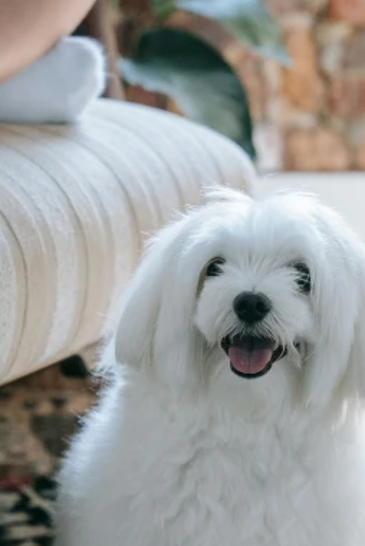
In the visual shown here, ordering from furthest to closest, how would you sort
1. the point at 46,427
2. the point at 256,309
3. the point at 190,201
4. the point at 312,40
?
the point at 312,40
the point at 46,427
the point at 190,201
the point at 256,309

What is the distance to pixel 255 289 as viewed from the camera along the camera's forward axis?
97cm

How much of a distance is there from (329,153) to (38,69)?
154 cm

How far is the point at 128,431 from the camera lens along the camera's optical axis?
108cm

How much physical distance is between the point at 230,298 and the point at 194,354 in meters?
0.06

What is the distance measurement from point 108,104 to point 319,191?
1.26m

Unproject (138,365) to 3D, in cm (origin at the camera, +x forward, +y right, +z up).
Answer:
(103, -3, -7)

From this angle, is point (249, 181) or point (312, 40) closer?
point (249, 181)

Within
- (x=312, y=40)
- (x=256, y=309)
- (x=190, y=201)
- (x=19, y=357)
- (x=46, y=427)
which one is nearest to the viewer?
(x=256, y=309)

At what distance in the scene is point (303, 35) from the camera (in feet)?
9.33

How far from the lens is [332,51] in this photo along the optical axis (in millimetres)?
2855

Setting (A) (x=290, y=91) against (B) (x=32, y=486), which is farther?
(A) (x=290, y=91)

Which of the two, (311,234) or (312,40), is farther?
(312,40)

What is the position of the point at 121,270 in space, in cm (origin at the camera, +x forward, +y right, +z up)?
(142, -7, 0)

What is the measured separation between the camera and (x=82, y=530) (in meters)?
1.09

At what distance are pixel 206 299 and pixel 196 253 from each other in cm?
4

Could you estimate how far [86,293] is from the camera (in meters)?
1.35

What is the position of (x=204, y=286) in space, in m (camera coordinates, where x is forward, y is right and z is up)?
(0.99, 0.02, -0.01)

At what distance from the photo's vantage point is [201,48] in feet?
7.58

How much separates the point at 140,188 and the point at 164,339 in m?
0.48

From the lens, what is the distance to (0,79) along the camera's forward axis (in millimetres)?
1408

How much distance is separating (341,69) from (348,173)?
221 millimetres

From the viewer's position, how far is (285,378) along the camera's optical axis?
3.31 ft
